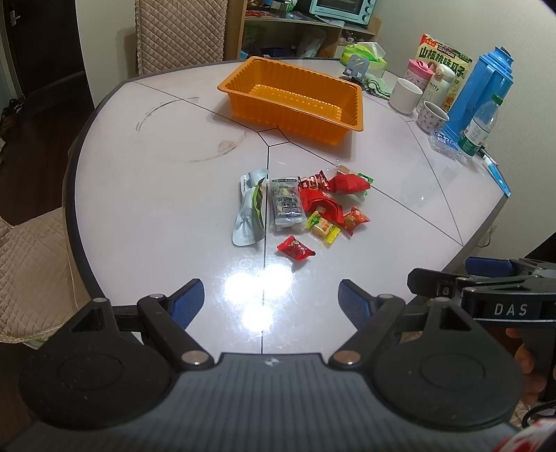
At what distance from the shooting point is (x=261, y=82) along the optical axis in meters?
0.57

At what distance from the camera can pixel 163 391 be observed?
45mm

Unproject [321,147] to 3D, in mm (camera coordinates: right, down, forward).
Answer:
(94, -136, 470)

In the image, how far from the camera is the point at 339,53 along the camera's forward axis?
1239 mm

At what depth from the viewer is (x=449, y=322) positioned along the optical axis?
0.242 feet

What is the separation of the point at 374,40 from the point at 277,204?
1.55m

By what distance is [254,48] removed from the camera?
1.30 m

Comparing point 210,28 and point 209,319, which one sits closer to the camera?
point 209,319

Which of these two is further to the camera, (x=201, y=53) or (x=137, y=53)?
(x=201, y=53)

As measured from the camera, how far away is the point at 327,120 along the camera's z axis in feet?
1.36

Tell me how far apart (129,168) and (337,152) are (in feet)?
1.23

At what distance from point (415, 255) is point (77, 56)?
3.05 m

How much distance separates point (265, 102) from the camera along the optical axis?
1.375ft

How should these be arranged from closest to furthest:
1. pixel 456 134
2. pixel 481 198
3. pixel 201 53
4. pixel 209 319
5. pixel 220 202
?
pixel 209 319 → pixel 220 202 → pixel 481 198 → pixel 456 134 → pixel 201 53

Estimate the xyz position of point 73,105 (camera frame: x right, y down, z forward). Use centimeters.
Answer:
(-173.8, -100.0, 160.3)

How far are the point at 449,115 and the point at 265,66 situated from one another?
1.880 ft

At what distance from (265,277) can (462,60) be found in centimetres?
91.2

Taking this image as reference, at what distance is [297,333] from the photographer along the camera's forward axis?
0.912 feet

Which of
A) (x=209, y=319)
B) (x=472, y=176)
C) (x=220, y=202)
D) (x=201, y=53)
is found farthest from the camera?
(x=201, y=53)

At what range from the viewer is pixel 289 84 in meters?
0.56

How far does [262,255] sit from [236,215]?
0.07 metres

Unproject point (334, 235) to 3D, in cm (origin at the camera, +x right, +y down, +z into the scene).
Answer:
(8.8, 2.2, 35.1)

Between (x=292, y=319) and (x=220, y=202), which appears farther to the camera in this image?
(x=220, y=202)
